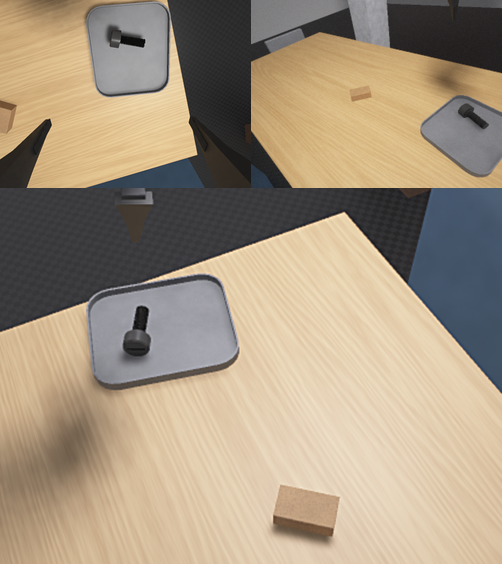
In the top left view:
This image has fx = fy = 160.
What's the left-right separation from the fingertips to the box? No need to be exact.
Maybe 28 cm left.
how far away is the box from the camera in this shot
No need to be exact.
I'd say 38 cm.
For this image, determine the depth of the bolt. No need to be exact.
Somewhere near 33 cm.
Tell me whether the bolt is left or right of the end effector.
Going by the photo, right.
